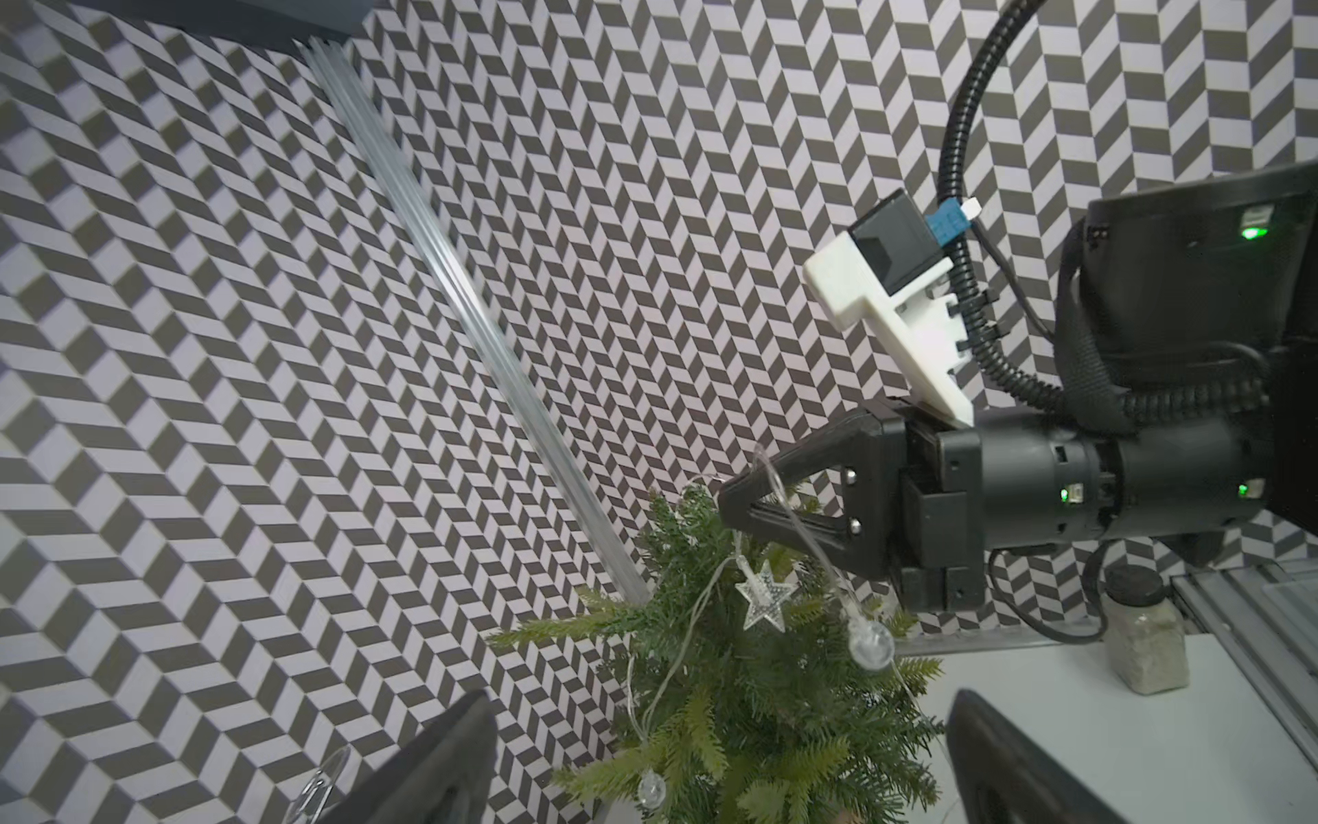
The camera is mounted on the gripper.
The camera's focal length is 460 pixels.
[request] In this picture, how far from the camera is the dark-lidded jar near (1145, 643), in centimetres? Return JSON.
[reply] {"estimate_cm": 40.0}
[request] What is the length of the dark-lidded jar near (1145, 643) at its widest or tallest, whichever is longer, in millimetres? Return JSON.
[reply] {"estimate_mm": 115}
